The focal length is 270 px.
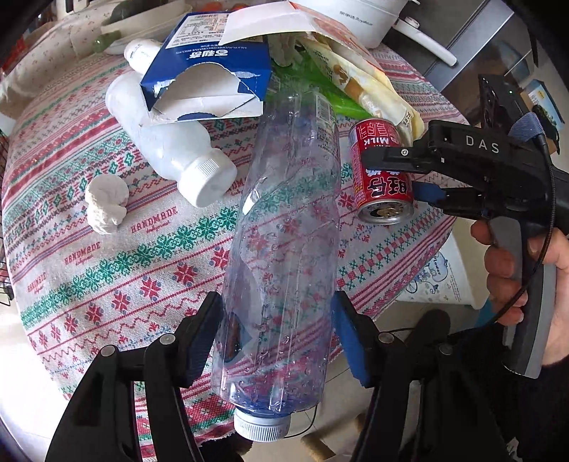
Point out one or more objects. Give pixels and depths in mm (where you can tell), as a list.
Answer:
- white bottle (167, 142): 132 mm
- clear crumpled plastic bottle (285, 227)
- red milk can (382, 178): 156 mm
- tablecloth-covered table (107, 277): 137 mm
- crumpled tissue (107, 201): 141 mm
- torn carton (210, 71)

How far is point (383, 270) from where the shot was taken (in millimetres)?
187

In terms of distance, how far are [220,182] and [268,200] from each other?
5.3 centimetres

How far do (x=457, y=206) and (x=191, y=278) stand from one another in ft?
0.711

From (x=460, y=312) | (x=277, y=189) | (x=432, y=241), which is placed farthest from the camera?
(x=460, y=312)

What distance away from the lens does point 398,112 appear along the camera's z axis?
0.169 meters

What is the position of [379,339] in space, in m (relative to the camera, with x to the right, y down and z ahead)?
(0.035, 0.035, 0.067)

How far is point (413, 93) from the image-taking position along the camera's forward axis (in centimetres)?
29.2

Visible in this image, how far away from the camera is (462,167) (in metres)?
0.100

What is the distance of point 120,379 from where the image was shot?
0.152ft

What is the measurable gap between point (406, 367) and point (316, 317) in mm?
49

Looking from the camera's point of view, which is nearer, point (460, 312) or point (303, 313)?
point (303, 313)

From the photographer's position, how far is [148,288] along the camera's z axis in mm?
144

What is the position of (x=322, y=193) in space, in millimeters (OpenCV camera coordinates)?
(26, -27, 129)

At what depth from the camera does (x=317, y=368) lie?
8.5cm

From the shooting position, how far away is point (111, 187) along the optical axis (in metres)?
0.146

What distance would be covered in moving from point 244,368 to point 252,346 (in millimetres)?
11

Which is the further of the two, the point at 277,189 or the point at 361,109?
the point at 361,109
